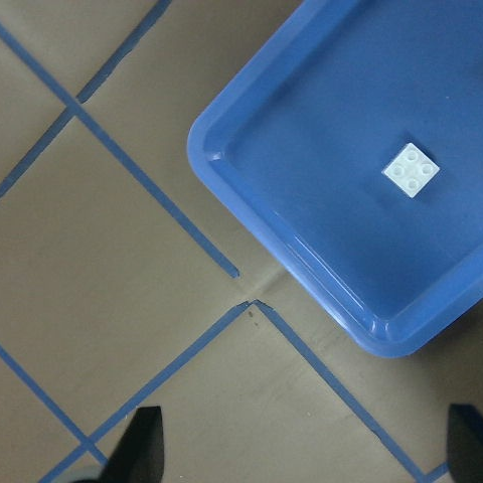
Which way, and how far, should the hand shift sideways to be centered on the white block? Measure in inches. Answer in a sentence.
Seen from the wrist camera, the white block is offset from the fingertips by 3.9 inches right.

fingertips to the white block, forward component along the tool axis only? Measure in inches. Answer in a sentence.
The along-axis distance from the fingertips to the white block works out to 9.0 inches.

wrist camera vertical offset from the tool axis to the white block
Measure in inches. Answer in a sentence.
Seen from the wrist camera, the white block sits off the gripper axis vertically, at 3.6 inches up.

